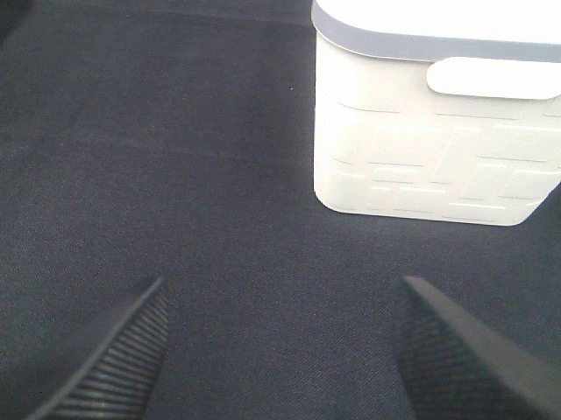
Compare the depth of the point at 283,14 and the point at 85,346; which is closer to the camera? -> It looks like the point at 85,346 is nearer.
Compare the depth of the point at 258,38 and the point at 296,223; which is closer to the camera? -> It looks like the point at 296,223 is nearer.
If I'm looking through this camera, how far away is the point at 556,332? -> Approximately 37.8cm.
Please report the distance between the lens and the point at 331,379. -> Depth: 34.7cm.
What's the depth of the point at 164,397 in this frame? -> It's roughly 33.5cm from the lens.
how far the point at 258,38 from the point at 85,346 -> roughly 63.4cm
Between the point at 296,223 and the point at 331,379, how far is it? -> Best guess: 15.2cm.
